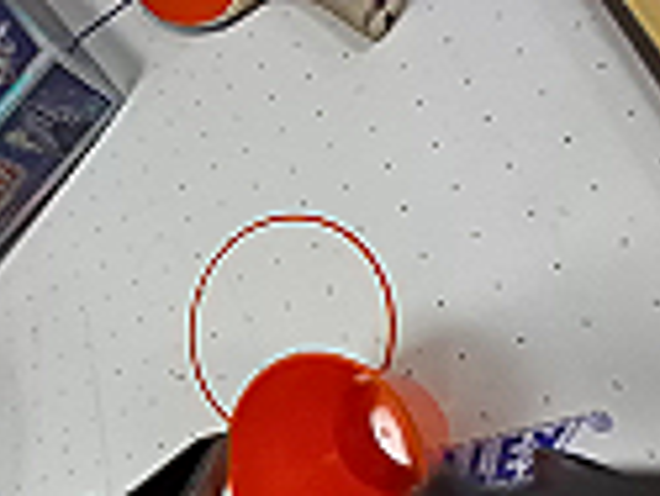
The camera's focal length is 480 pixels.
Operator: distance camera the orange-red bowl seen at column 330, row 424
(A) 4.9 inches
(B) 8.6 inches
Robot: B
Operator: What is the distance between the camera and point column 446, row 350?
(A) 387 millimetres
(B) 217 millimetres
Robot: B
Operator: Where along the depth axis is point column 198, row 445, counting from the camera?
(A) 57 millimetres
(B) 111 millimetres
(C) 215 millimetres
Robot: B
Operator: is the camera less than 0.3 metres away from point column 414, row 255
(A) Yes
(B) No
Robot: A
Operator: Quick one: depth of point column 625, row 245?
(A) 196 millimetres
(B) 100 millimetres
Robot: A
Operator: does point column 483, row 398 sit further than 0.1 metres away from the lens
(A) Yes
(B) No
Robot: A
